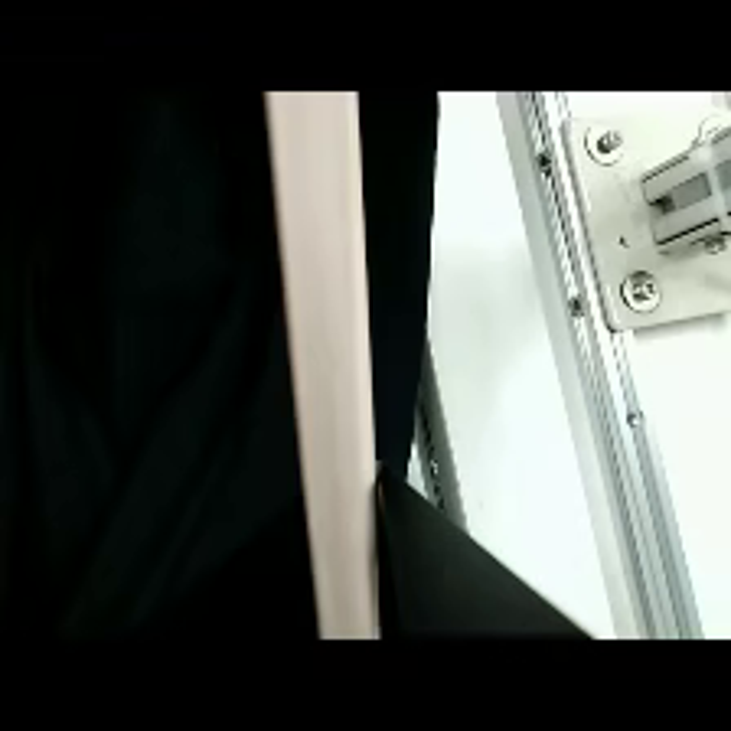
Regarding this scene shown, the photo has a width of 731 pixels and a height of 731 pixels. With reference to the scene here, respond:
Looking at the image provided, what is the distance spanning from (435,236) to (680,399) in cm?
14.4

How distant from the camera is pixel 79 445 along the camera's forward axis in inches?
10.73

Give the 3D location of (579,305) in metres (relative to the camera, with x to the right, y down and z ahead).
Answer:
(0.112, -0.034, 0.368)

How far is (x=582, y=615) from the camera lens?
13.68 inches

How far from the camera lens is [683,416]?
0.376 meters

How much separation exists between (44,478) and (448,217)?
203 millimetres

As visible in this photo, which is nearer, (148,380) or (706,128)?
(148,380)

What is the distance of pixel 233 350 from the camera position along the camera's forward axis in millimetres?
288

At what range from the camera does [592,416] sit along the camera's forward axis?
0.362 m

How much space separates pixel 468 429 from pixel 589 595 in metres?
0.093

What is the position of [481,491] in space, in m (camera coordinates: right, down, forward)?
(0.061, 0.049, 0.341)

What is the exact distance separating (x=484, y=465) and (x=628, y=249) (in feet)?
0.412

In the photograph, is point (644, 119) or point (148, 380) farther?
point (644, 119)

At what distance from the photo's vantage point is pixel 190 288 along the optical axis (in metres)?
0.291

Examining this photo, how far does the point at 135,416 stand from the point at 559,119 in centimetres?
24.5

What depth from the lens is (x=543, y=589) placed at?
1.130 feet

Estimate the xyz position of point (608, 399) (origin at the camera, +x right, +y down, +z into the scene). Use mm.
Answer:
(124, 10, 363)

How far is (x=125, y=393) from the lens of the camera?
10.93 inches

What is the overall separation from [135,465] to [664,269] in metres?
0.260

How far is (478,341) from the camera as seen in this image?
35.1cm
